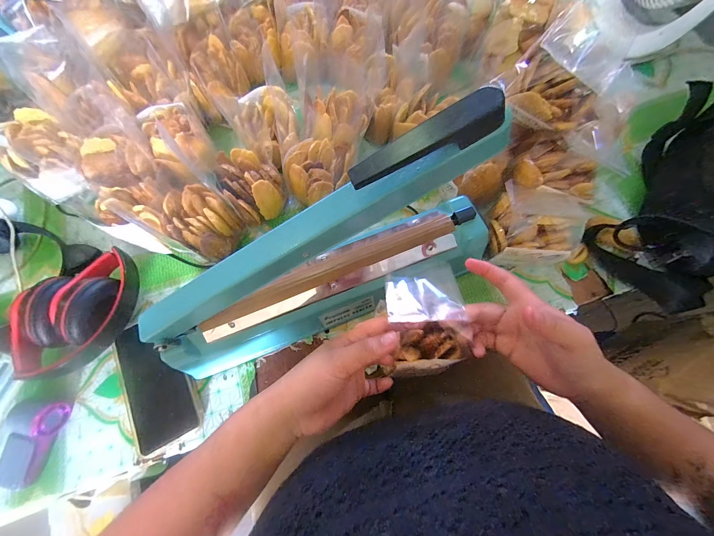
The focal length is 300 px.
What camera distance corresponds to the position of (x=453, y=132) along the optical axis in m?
0.209

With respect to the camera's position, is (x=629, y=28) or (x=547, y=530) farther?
(x=629, y=28)

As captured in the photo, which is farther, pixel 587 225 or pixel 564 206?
pixel 587 225

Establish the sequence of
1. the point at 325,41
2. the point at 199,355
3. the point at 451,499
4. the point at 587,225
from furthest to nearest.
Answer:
the point at 325,41 → the point at 587,225 → the point at 199,355 → the point at 451,499

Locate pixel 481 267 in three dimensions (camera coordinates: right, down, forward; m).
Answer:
(0.120, 0.000, 0.292)

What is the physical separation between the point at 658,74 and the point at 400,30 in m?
0.433

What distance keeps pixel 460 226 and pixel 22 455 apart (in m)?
0.577

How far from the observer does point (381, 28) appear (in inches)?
18.24

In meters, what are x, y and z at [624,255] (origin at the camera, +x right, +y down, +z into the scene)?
(0.353, -0.016, 0.399)

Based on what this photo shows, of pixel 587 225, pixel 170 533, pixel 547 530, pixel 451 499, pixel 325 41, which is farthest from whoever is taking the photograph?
pixel 325 41

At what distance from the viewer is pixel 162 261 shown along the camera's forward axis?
45.1 cm

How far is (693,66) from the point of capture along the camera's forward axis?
0.497 metres

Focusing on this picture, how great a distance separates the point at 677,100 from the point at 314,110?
22.49 inches

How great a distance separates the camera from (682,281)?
39.9cm

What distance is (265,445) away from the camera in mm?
225

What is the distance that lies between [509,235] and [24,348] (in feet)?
1.995

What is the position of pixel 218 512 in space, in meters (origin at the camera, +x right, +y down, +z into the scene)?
(-0.097, 0.171, 0.211)

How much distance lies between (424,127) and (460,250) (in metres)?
0.180

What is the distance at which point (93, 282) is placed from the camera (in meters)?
0.382

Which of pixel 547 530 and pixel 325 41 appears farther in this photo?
pixel 325 41

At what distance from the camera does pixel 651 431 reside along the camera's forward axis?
238 millimetres

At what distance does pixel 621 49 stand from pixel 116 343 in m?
0.879

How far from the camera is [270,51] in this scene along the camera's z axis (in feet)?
1.614
